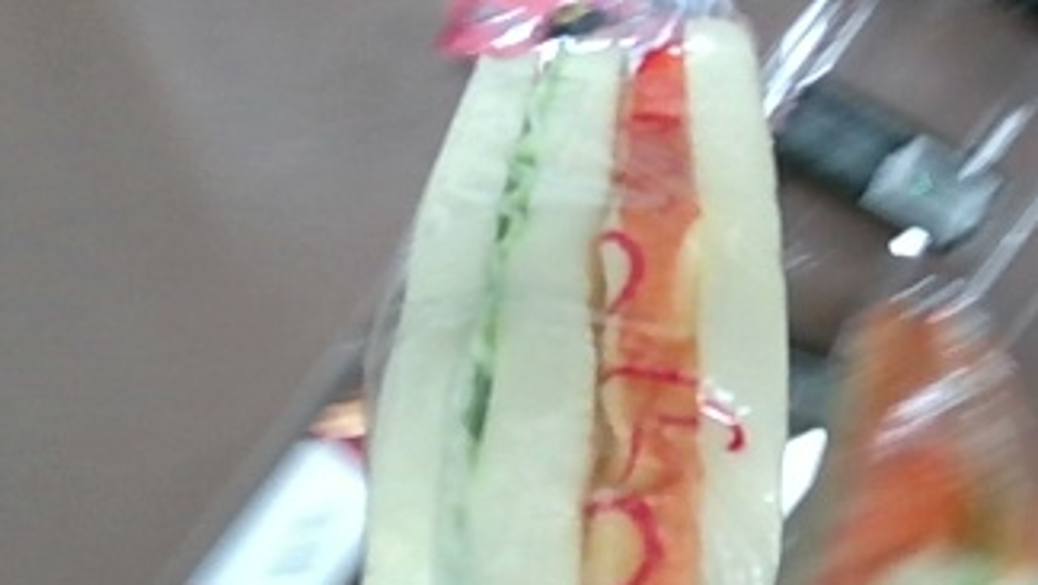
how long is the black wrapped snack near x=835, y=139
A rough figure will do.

8 cm

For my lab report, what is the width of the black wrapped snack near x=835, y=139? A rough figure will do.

3 cm

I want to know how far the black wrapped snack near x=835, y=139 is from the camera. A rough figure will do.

40 cm

